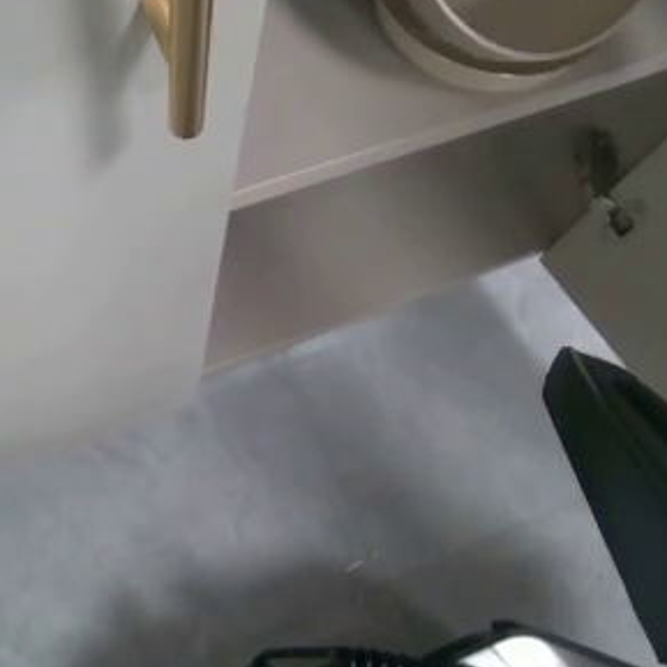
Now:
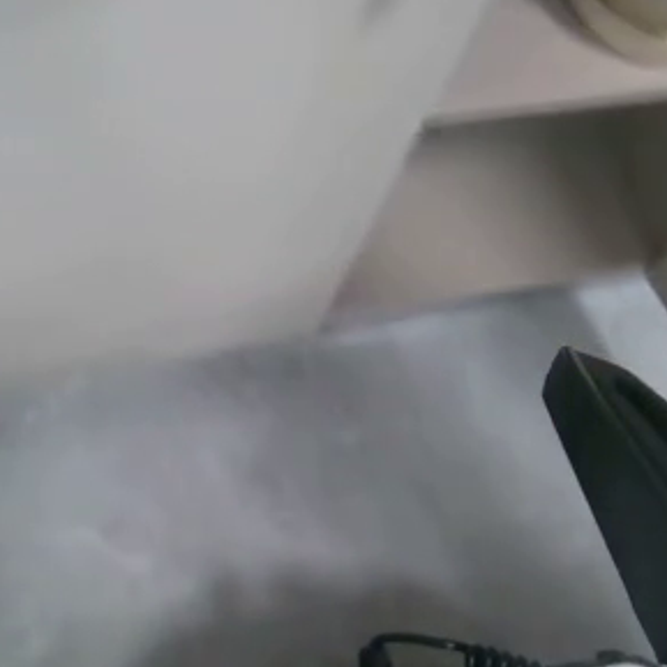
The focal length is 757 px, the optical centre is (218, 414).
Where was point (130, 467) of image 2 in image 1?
[24, 555]
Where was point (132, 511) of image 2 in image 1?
[34, 603]
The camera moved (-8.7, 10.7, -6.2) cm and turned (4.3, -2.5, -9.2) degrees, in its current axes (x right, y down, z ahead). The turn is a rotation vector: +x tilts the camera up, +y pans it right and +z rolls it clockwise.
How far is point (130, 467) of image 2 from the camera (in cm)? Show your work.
In image 1: (24, 555)
Lens distortion: small
Without the rotation = (24, 555) rotated by (-4.3, 2.5, 9.2) degrees = (31, 582)
Disparity in y = 582 - 467 = 115 px
Pixels from centre = 582 - 414 = 168 px
Depth = (focal length × move down - pixels from centre × move ahead) / disparity = (757 × 10.7 - 168 × (-6.2)) / 115 = (8099.9 - (-1041.6)) / 115 = 9141.5 / 115 = 79.5 cm
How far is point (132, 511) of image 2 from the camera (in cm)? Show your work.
In image 1: (34, 603)
Lens distortion: small
Without the rotation = (34, 603) rotated by (-4.3, 2.5, 9.2) degrees = (33, 632)
Disparity in y = 632 - 511 = 121 px
Pixels from centre = 632 - 414 = 218 px
Depth = (focal length × move down - pixels from centre × move ahead) / disparity = (757 × 10.7 - 218 × (-6.2)) / 121 = (8099.9 - (-1351.6)) / 121 = 9451.5 / 121 = 78.1 cm
